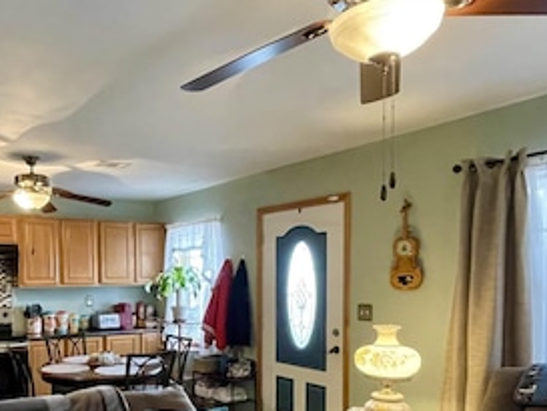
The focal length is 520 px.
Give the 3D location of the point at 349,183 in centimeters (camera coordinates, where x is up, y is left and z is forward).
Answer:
(13, -53, 441)

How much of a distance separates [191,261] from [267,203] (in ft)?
4.92

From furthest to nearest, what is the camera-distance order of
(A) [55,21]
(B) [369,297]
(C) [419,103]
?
(B) [369,297], (C) [419,103], (A) [55,21]

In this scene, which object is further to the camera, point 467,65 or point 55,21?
point 467,65

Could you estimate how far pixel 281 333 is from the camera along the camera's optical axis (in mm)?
4792

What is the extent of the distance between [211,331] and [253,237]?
1040mm

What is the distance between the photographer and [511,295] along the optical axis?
3.39 meters

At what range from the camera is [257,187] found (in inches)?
206

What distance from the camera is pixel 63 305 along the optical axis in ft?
18.9

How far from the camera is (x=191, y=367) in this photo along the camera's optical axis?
5231 millimetres

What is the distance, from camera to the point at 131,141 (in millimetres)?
3761

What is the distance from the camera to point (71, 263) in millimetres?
5620

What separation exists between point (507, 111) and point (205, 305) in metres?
3.48

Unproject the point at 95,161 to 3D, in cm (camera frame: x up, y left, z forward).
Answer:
(37, 153, 428)

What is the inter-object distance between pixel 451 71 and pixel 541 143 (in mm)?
837

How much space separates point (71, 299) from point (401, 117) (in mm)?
4170

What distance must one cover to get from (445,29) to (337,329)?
249cm

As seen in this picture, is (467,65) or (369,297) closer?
(467,65)

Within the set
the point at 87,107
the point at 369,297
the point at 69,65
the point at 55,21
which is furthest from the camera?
the point at 369,297

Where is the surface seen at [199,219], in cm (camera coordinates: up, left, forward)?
(-18, 89, 593)

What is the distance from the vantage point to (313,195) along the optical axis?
468 centimetres

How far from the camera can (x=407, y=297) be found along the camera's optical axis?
394cm
